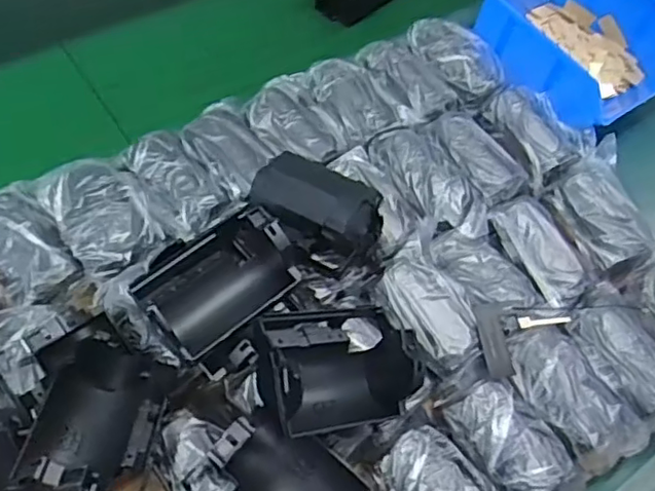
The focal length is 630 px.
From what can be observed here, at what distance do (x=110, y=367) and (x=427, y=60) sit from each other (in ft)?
0.935

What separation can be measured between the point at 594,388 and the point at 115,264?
26.0 centimetres

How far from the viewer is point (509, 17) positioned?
1.461ft

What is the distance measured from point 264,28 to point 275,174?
238 millimetres

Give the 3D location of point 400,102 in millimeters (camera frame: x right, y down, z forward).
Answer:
(48, -94, 415)

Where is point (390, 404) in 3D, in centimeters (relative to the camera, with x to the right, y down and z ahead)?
(3.0, 7.5, 29.7)

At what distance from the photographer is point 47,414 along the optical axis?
287 mm

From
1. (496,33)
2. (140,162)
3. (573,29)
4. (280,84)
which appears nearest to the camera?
(140,162)

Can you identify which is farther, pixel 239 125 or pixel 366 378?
pixel 239 125

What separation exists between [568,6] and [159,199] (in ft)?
1.240

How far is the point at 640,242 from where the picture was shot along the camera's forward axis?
37.3 cm

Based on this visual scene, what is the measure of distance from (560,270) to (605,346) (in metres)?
0.048

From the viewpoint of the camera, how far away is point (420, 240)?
357mm

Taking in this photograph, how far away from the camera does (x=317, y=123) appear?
39.6 centimetres

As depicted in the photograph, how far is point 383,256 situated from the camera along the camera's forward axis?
14.21 inches

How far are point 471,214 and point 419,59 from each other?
5.04 inches

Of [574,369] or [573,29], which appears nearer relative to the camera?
[574,369]

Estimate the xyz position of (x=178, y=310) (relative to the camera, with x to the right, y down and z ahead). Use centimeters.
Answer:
(-7.2, 3.1, 30.6)

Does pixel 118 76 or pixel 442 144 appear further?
pixel 118 76

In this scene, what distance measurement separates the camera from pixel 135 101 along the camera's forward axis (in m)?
0.521

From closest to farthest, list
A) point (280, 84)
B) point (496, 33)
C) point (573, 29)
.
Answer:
point (280, 84) < point (496, 33) < point (573, 29)

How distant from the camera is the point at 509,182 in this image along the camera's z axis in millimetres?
387

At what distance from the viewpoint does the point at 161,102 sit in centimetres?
52.8
